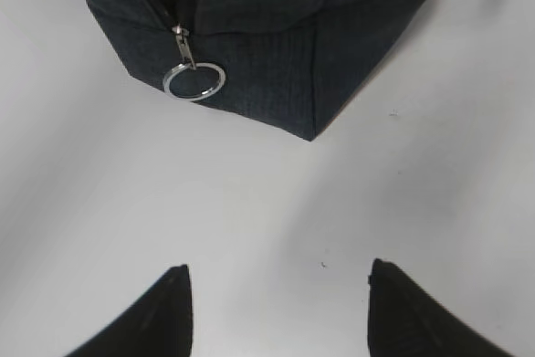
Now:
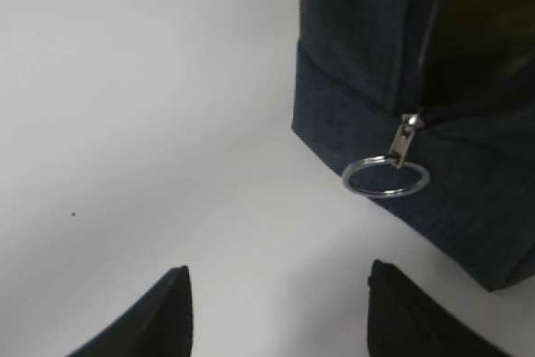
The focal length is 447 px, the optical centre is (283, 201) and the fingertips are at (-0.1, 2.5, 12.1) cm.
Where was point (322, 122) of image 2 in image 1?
[137, 56]
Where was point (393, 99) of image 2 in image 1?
[159, 19]
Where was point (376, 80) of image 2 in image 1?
[140, 10]
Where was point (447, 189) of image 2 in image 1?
[237, 74]
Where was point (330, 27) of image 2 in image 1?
out of view
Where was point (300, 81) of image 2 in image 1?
[105, 30]
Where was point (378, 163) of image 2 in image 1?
[181, 70]
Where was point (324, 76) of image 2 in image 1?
[114, 19]
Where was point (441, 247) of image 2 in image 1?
[263, 121]
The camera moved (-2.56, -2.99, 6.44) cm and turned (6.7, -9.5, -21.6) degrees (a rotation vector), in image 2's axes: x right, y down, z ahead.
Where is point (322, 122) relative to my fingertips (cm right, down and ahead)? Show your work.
In image 1: (137, 56)
Lens distortion: small
With the camera's turn undone = (137, 56) rotated by (-6.7, 9.5, 21.6) degrees = (267, 87)
Parallax in x = 267 - 322 = -55 px
Pixels from centre = 267 - 283 = -16 px
Depth = (focal length · move right - pixels from centre · move ahead) / parallax = (447 · (-2.56) - (-16) · 6.44) / (-55) = (-1144.32 - (-103.04)) / (-55) = -1041.28 / (-55) = 18.9 cm
Right of the camera = (x - centre x) · depth / focal length = (322 - 283) · 18.9 / 447 = 1.6 cm
Down from the camera = (y - centre y) · depth / focal length = (122 - 201) · 18.9 / 447 = -3.3 cm
From the fingertips = (right, down, depth) - fingertips = (1.6, -3.3, 18.9) - (-0.1, 2.5, 12.1) = (1.7, -5.8, 6.8) cm
Would the fingertips close on that exact spot? no
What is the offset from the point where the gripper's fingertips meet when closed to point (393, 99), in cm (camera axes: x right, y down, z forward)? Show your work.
In image 1: (159, 19)
Lens distortion: small
With the camera's turn undone = (159, 19) rotated by (-6.7, 9.5, 21.6) degrees = (299, 62)
Parallax in x = 299 - 393 = -94 px
Pixels from centre = 299 - 283 = 16 px
Depth = (focal length · move right - pixels from centre · move ahead) / parallax = (447 · (-2.56) - 16 · 6.44) / (-94) = (-1144.32 - 103.04) / (-94) = -1247.36 / (-94) = 13.3 cm
Right of the camera = (x - centre x) · depth / focal length = (393 - 283) · 13.3 / 447 = 3.3 cm
Down from the camera = (y - centre y) · depth / focal length = (99 - 201) · 13.3 / 447 = -3.0 cm
From the fingertips = (right, down, depth) - fingertips = (3.3, -3.0, 13.3) - (-0.1, 2.5, 12.1) = (3.4, -5.5, 1.2) cm
Would the fingertips close on that exact spot? no
